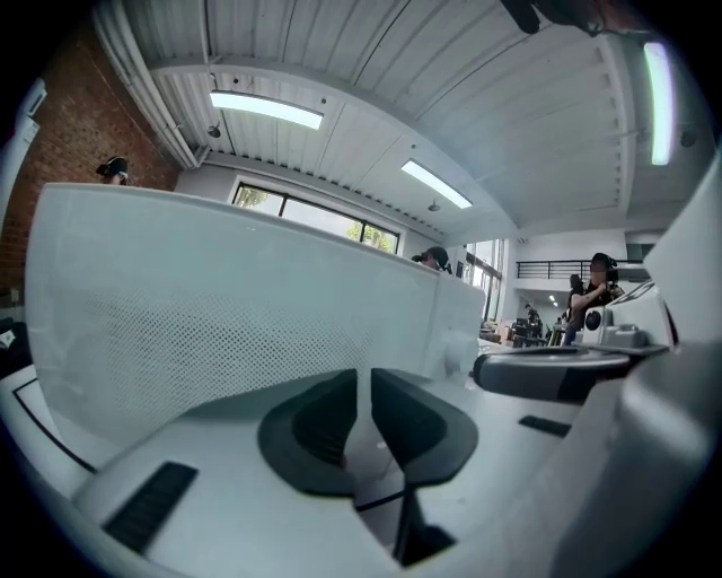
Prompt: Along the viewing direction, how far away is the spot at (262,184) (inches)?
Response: About 100.0 inches.

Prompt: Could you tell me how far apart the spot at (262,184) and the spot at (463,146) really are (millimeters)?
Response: About 3169 millimeters.

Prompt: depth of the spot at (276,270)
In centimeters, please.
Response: About 8.0 centimeters.

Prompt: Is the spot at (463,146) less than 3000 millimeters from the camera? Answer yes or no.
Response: Yes.

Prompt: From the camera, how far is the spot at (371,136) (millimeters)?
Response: About 1668 millimeters.

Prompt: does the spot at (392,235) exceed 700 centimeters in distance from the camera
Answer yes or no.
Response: No.

